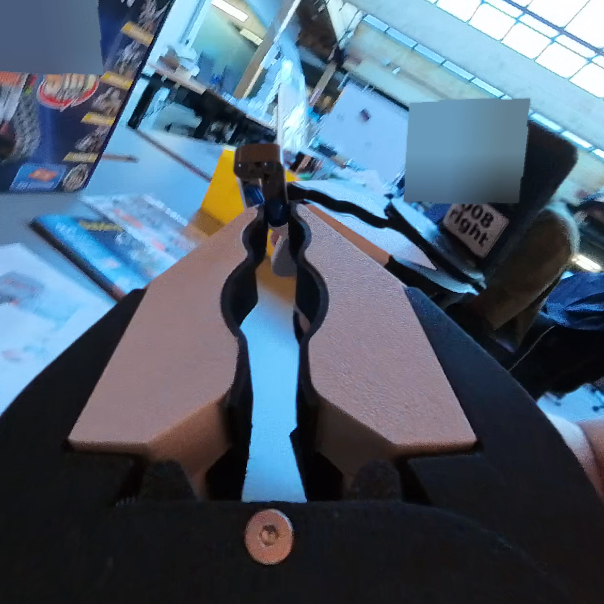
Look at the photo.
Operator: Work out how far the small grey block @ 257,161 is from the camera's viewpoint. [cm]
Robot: Approx. 12.3 cm
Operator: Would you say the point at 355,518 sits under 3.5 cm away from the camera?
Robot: No
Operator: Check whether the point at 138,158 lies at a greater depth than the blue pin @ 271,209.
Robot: Yes
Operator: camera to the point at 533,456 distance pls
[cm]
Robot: Approx. 6.8 cm
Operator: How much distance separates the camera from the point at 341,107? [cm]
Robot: Approx. 381.1 cm
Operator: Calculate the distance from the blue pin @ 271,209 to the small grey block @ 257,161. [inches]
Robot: Approx. 0.6 in
